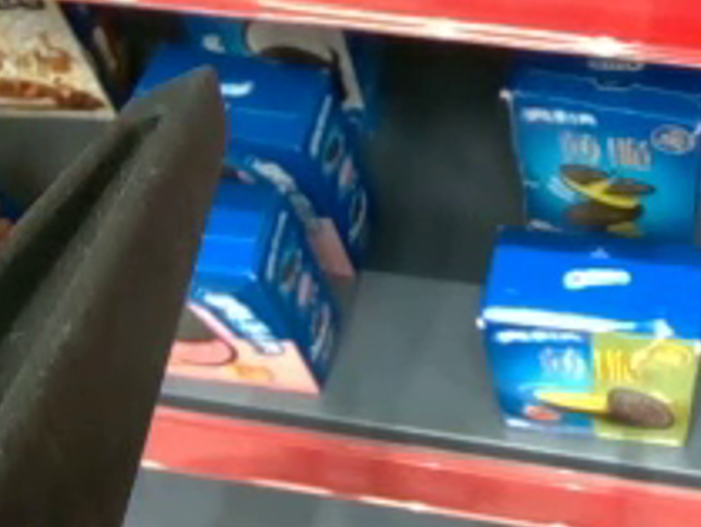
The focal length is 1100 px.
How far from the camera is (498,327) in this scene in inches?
19.03

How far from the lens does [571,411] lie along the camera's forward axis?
0.54 meters

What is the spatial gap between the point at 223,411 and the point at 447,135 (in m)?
0.20

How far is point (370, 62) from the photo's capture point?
0.58 meters

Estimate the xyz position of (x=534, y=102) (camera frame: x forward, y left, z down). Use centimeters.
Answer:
(51.3, -8.7, -7.6)

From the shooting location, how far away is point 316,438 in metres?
0.60

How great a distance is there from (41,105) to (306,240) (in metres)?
0.24

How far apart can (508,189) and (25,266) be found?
544mm

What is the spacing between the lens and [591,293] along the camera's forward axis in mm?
465

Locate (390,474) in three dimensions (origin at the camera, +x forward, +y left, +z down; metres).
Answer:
(0.600, -0.024, 0.110)

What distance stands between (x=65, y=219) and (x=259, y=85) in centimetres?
44.0

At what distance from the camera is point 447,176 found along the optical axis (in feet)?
2.11

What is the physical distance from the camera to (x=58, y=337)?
0.09 m

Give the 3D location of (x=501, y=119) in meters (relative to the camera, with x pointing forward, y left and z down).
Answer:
(0.650, -0.090, -0.086)

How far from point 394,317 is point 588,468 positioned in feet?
0.44

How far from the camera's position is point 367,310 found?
61.8cm

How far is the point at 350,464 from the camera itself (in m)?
0.60
